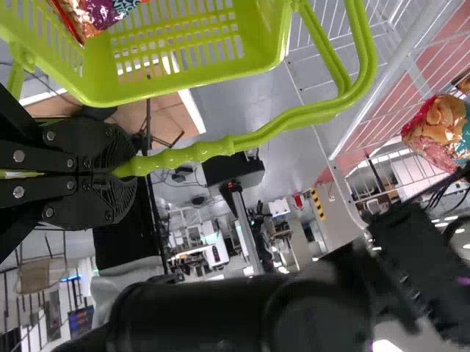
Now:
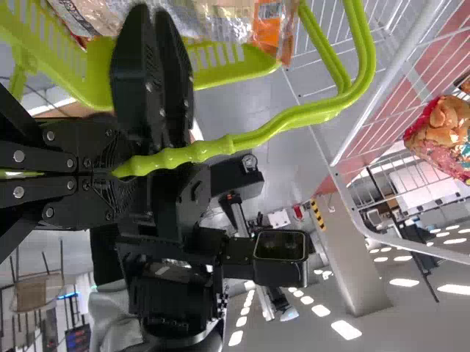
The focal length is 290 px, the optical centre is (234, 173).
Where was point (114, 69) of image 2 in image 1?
moved
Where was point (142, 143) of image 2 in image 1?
moved
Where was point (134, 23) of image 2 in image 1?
moved
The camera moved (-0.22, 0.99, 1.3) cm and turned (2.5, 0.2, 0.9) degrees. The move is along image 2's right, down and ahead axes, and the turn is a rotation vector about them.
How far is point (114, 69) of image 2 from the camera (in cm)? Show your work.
Same point in image 1: it moved, so can't triangulate
Depth by eye ≈ 14.4 cm
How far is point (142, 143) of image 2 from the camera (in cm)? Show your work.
Same point in image 1: it moved, so can't triangulate
Depth by eye ≈ 16.9 cm
